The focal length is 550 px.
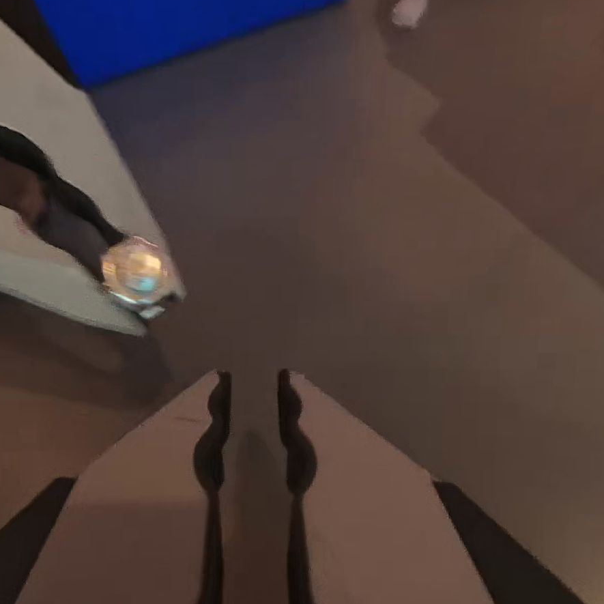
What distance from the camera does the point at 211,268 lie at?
0.25 m

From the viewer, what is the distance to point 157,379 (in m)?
0.22

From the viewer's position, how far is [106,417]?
0.709 feet

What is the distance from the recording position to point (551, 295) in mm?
218

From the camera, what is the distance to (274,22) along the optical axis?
33.9 cm

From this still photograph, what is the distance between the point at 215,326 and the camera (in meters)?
0.23

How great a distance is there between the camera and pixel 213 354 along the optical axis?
0.23 metres

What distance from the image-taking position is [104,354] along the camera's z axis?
234mm
